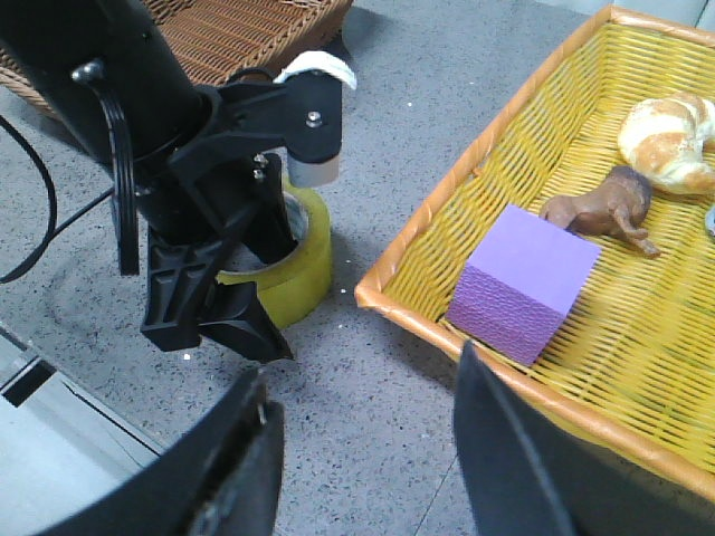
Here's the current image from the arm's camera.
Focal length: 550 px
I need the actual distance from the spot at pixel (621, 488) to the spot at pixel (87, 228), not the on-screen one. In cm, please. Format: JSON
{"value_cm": 44.3}
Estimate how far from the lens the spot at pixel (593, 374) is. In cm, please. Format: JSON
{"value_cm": 33.8}
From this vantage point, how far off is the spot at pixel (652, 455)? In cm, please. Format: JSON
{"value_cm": 24.3}
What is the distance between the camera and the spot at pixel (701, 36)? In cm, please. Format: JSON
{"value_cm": 45.3}
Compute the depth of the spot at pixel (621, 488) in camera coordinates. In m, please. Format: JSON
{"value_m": 0.068}
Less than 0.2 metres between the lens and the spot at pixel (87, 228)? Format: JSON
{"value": false}
